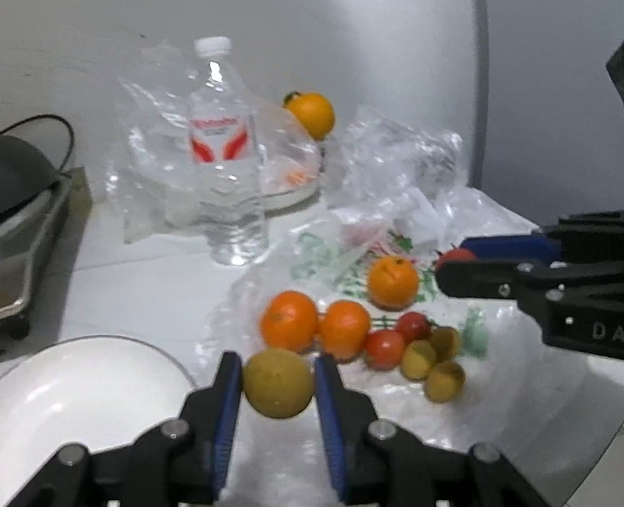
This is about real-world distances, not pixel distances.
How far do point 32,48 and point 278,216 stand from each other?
1.834ft

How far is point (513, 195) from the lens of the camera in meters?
0.64

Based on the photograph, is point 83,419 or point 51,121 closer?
point 83,419

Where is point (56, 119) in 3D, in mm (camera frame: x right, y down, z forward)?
(-455, -257, 470)

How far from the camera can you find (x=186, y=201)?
40.1 centimetres

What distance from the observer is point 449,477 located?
62 mm

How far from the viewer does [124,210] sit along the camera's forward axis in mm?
381

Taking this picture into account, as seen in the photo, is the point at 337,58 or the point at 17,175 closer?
the point at 17,175

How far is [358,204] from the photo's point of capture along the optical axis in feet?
1.07

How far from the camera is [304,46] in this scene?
24.13 inches

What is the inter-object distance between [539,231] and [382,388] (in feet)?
0.45

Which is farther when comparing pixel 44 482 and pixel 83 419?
pixel 83 419

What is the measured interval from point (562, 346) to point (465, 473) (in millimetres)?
61

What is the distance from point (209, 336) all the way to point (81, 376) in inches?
3.97

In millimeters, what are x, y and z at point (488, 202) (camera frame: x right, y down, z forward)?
(189, -57, 334)

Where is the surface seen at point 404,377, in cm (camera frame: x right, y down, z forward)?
(6.4, 8.3, 21.9)

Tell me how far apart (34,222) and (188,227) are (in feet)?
0.66

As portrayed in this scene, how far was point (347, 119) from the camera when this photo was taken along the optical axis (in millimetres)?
726

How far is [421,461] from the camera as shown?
0.06m

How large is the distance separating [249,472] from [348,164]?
285 mm

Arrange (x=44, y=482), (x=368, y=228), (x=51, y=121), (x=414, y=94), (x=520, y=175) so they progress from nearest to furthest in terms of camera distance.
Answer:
(x=44, y=482)
(x=368, y=228)
(x=51, y=121)
(x=520, y=175)
(x=414, y=94)

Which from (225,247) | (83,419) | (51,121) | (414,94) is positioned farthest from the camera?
(414,94)

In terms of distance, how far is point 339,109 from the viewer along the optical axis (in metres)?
0.71
